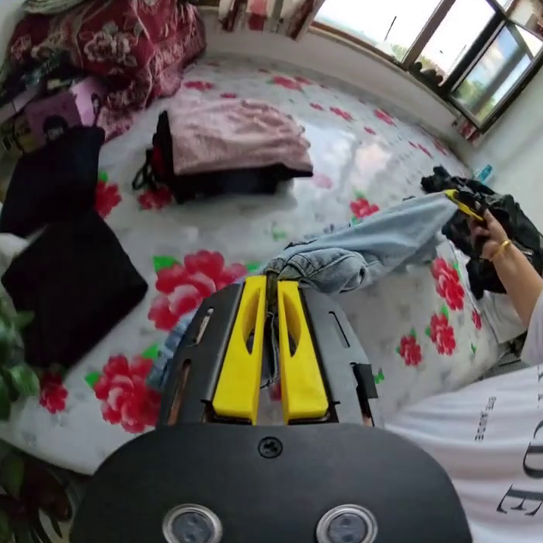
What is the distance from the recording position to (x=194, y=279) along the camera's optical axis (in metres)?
0.409

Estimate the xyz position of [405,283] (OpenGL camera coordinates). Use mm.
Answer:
(384, -33, -554)

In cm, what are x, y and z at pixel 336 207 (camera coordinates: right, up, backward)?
(19.2, 19.1, -61.1)

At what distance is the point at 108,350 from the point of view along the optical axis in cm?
30.9

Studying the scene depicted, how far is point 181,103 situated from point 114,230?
0.354m

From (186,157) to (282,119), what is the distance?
0.875 ft

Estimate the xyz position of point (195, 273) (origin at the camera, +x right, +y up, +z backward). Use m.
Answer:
(-0.150, -0.002, -0.415)

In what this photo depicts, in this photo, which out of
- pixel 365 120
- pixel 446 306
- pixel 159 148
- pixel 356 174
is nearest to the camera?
pixel 159 148

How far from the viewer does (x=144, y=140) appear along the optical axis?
1.794ft

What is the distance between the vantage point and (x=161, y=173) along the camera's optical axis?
45.5 cm

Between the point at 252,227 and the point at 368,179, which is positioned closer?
the point at 252,227

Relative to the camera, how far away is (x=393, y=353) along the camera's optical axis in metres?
0.444

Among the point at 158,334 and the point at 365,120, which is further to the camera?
the point at 365,120

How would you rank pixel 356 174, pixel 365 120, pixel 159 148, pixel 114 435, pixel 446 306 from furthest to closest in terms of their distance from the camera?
1. pixel 365 120
2. pixel 356 174
3. pixel 446 306
4. pixel 159 148
5. pixel 114 435

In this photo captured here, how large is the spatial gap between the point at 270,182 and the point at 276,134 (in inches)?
4.64

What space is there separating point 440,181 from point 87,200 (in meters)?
1.370

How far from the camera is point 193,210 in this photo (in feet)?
1.565

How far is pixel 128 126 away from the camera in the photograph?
22.04 inches

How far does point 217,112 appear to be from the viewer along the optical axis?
1.479ft

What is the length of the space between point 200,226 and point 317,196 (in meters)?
0.345

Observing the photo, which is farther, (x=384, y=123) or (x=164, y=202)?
(x=384, y=123)

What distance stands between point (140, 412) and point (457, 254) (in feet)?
3.700

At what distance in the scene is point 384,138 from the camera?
1017 millimetres
